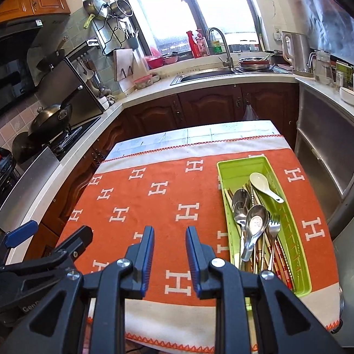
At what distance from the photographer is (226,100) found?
0.859 m

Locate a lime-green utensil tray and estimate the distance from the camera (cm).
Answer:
(240, 163), 36.1 cm

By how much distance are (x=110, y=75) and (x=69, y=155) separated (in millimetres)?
738

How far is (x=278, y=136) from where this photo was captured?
1.497ft

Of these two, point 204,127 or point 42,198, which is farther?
point 204,127

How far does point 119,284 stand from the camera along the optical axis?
0.203 feet

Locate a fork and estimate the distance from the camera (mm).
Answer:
(273, 226), 244 mm

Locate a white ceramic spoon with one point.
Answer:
(264, 183)

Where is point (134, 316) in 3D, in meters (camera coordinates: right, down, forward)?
(-0.071, 0.237, 0.203)

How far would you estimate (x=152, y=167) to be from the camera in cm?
49.8

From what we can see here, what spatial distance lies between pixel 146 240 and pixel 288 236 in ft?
0.833

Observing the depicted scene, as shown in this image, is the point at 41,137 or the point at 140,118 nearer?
the point at 41,137

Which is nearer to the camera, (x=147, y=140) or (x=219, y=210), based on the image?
(x=219, y=210)

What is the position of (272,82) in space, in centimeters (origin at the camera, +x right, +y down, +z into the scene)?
(54.2, -54.4, 71.8)

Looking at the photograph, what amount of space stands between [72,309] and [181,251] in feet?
0.858

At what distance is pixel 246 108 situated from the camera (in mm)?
866

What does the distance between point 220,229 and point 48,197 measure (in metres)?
0.516

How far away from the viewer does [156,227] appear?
33.8 cm

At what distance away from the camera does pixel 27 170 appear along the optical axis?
1.275 feet

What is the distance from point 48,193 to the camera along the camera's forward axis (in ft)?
1.387
